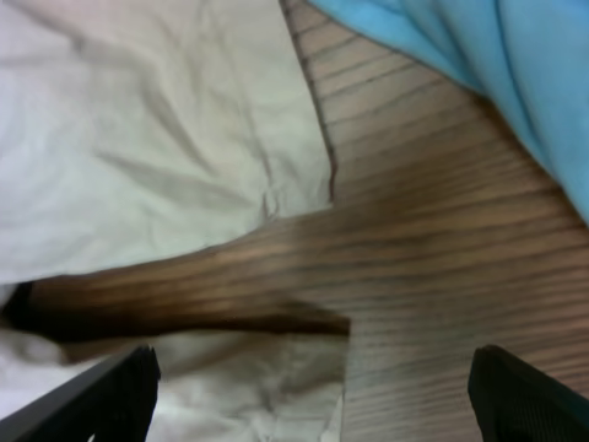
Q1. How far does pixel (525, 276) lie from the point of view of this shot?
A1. 17.1 centimetres

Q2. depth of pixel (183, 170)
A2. 17.5 centimetres

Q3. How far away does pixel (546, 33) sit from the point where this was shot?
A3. 12.9 centimetres

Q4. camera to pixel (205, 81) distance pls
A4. 17.2 centimetres

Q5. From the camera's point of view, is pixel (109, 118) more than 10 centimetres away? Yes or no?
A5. yes

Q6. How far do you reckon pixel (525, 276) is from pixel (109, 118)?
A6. 19.7 centimetres

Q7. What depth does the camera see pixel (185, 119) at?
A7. 17.5 centimetres

